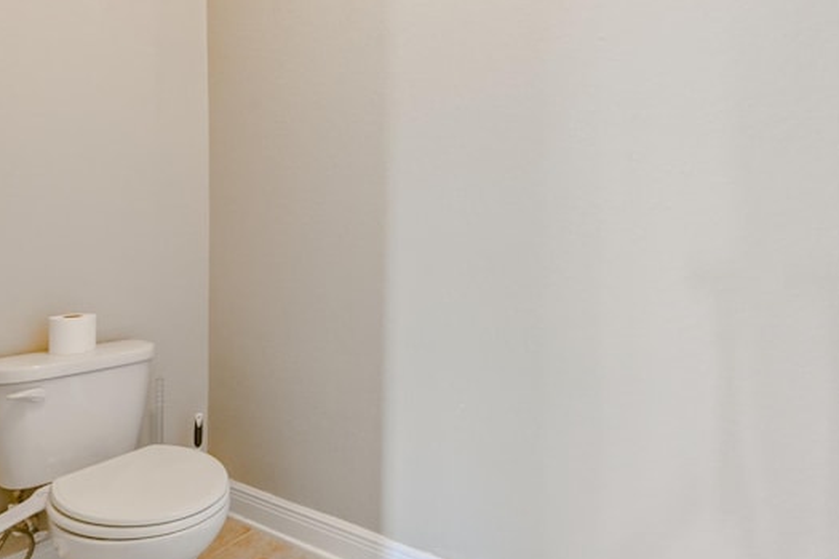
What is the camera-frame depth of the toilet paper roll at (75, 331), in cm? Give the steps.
Edge pixels: (47, 333), (96, 333)
True size across the view ≈ 13.2 cm
Apparent size = 96 − 47 = 49 px
Focal length ≈ 480 px
Depth = focal length × true size / apparent size = 480 × 13.2 / 49 = 129.3 cm
